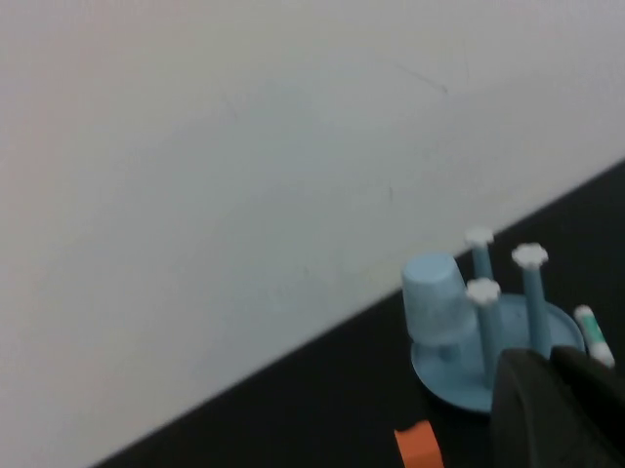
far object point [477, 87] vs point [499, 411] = Point [477, 87]
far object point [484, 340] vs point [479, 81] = Point [479, 81]
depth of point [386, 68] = 72cm
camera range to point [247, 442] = 72cm
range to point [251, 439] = 72cm
